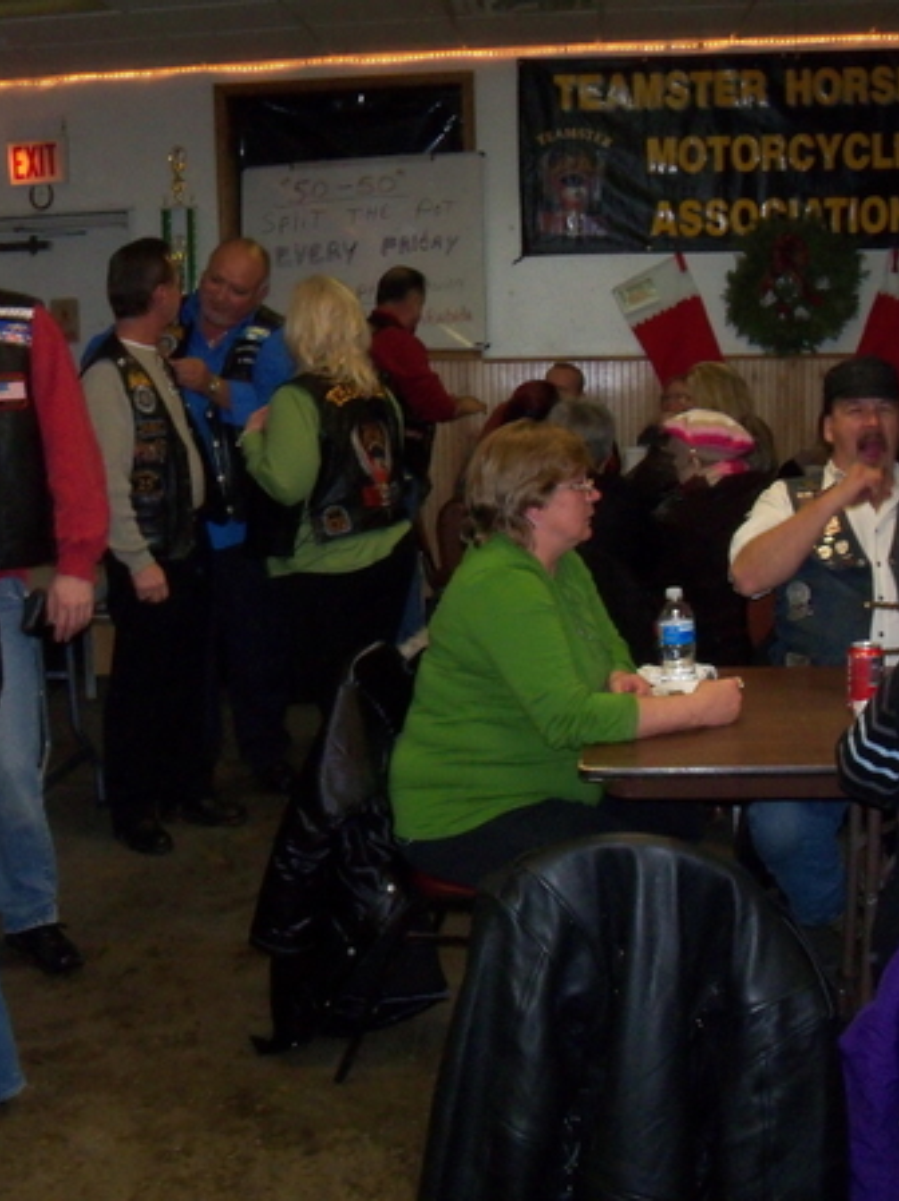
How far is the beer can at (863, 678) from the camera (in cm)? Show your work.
Endpoints: (856, 642), (856, 715)
Physical span ≈ 14.1 cm
Apparent span = 715 - 642 = 73 px
Focal length ≈ 1620 px
Depth = focal length * physical span / apparent span = 1620 * 14.1 / 73 = 312.9 cm
